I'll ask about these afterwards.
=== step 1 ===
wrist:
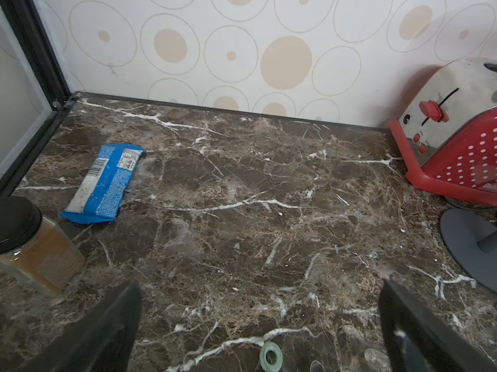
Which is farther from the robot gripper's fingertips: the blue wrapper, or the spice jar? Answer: the blue wrapper
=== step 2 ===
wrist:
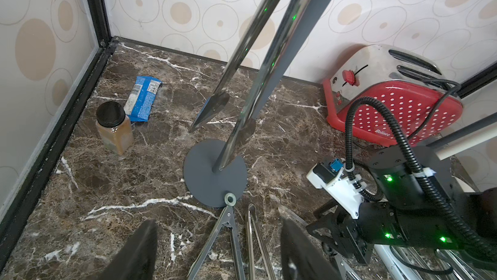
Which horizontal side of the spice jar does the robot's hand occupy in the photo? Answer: right
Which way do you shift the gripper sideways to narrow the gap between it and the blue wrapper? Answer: left
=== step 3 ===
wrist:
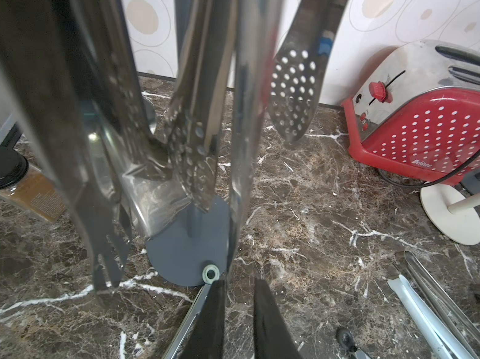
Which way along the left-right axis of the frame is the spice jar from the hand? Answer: left
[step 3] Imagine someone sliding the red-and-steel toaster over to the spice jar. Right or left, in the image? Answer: left
